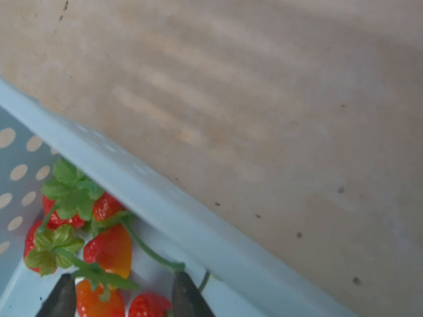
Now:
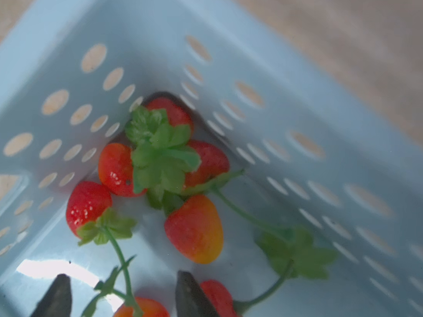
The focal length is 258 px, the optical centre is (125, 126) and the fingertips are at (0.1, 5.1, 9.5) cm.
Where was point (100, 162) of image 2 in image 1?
[43, 202]
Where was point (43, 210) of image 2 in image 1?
[5, 254]
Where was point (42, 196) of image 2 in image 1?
out of view
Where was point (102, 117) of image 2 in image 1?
[18, 167]
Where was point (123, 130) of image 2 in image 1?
[54, 170]
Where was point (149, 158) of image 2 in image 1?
[58, 192]
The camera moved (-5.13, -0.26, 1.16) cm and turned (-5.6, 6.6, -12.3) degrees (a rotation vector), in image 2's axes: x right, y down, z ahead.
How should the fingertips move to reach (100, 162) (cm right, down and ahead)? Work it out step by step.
In image 1: (43, 202)
Lens distortion: small
Without the rotation = (43, 202) rotated by (5.6, -6.6, 12.3) degrees = (-1, 156)
Disparity in x = -1 - 100 = -101 px
Pixels from centre = -1 - 125 = -126 px
Depth = (focal length * move right - pixels from centre * move ahead) / disparity = (258 * (-5.13) - (-126) * 1.16) / (-101) = (-1323.54 - (-146.16)) / (-101) = -1177.38 / (-101) = 11.7 cm
Right of the camera = (x - centre x) * depth / focal length = (100 - 125) * 11.7 / 258 = -1.1 cm
Down from the camera = (y - centre y) * depth / focal length = (162 - 126) * 11.7 / 258 = 1.6 cm
From the fingertips = (right, down, depth) - fingertips = (-1.1, 1.6, 11.7) - (0.1, 5.1, 9.5) = (-1.2, -3.5, 2.2) cm
Would the fingertips close on that exact spot? no
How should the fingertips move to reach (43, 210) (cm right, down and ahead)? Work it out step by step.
In image 1: (5, 254)
Lens distortion: small
Without the rotation = (5, 254) rotated by (5.6, -6.6, 12.3) degrees = (-51, 200)
Disparity in x = -51 - 43 = -94 px
Pixels from centre = -51 - 125 = -176 px
Depth = (focal length * move right - pixels from centre * move ahead) / disparity = (258 * (-5.13) - (-176) * 1.16) / (-94) = (-1323.54 - (-204.16)) / (-94) = -1119.38 / (-94) = 11.9 cm
Right of the camera: about -3.8 cm
Down from the camera: about 3.6 cm
From the fingertips = (right, down, depth) - fingertips = (-3.8, 3.6, 11.9) - (0.1, 5.1, 9.5) = (-3.9, -1.5, 2.4) cm
Would the fingertips close on that exact spot? no
